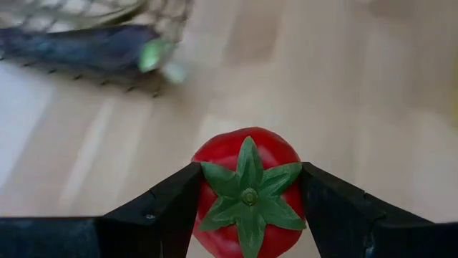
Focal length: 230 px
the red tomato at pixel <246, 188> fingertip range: 1.7 centimetres
